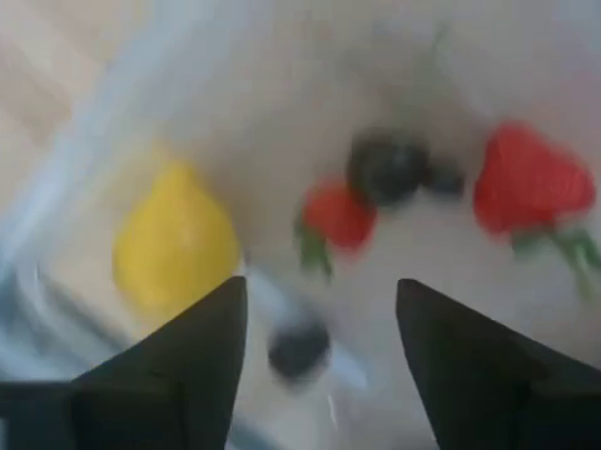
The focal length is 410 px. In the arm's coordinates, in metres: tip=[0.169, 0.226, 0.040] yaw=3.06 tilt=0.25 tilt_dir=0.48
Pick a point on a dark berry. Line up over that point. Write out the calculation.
Dark berry: pixel (390, 165)
Going straight down, the gripper lands at: (346, 221)
Offset right in the picture: about 0.012 m
Offset up in the picture: about 0.022 m
Picture right, in the arm's axes = (cos(yaw), sin(yaw)) = (cos(3.06), sin(3.06)) = (-0.997, 0.082)
Picture up, in the arm's axes = (-sin(yaw), cos(yaw)) = (-0.082, -0.997)
Move = offset right * picture right + offset up * picture up = 0.012 * (-0.997, 0.082) + 0.022 * (-0.082, -0.997) = (-0.014, -0.021) m
New position = tip + move = (0.169, 0.226) + (-0.014, -0.021) = (0.155, 0.205) m
Length of the move = sqrt((-0.014)^2 + (-0.021)^2) = 0.025 m
Lined up before the move (within 0.02 m)? 0.025 >= 0.02, so no
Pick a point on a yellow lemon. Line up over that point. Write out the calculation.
Yellow lemon: pixel (175, 244)
Going straight down, the gripper lands at: (346, 221)
Offset right in the picture: about -0.054 m
Offset up in the picture: about -0.001 m
Picture right, in the arm's axes = (cos(yaw), sin(yaw)) = (cos(3.06), sin(3.06)) = (-0.997, 0.082)
Picture up, in the arm's axes = (-sin(yaw), cos(yaw)) = (-0.082, -0.997)
Move = offset right * picture right + offset up * picture up = -0.054 * (-0.997, 0.082) + (-0.001) * (-0.082, -0.997) = (0.054, -0.003) m
New position = tip + move = (0.169, 0.226) + (0.054, -0.003) = (0.223, 0.223) m
Length of the move = sqrt(0.054^2 + (-0.003)^2) = 0.054 m
Lined up before the move (within 0.02 m)? 0.054 >= 0.02, so no
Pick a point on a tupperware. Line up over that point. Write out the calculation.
Tupperware: pixel (29, 225)
Going straight down, the gripper lands at: (346, 221)
Offset right in the picture: about -0.142 m
Offset up in the picture: about -0.019 m
Picture right, in the arm's axes = (cos(yaw), sin(yaw)) = (cos(3.06), sin(3.06)) = (-0.997, 0.082)
Picture up, in the arm's axes = (-sin(yaw), cos(yaw)) = (-0.082, -0.997)
Move = offset right * picture right + offset up * picture up = -0.142 * (-0.997, 0.082) + (-0.019) * (-0.082, -0.997) = (0.143, 0.007) m
New position = tip + move = (0.169, 0.226) + (0.143, 0.007) = (0.312, 0.233) m
Length of the move = sqrt(0.143^2 + 0.007^2) = 0.143 m
Lined up before the move (within 0.02 m)? 0.143 >= 0.02, so no
